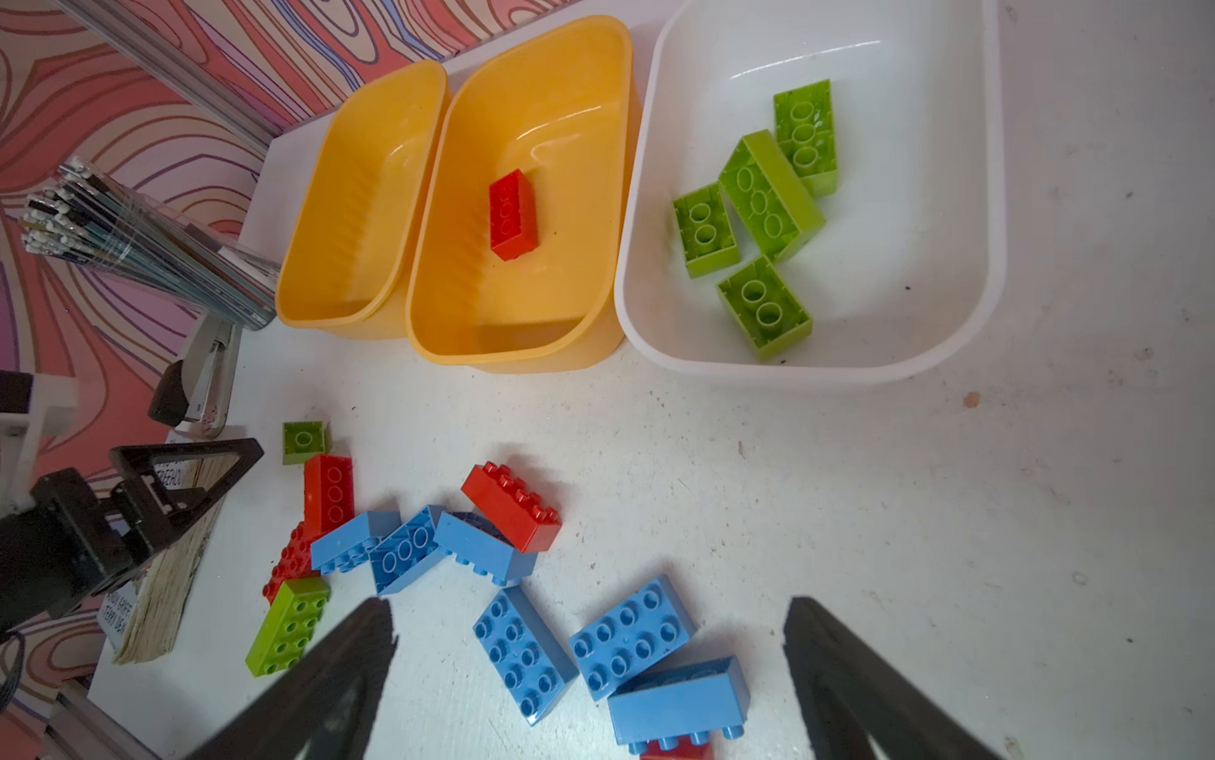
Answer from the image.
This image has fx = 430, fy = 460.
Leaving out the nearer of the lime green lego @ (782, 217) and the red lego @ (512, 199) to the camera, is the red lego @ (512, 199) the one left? yes
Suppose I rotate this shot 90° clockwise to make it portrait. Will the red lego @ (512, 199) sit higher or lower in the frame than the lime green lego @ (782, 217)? higher
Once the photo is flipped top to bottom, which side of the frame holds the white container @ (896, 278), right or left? right
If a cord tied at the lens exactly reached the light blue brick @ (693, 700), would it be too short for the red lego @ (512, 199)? yes
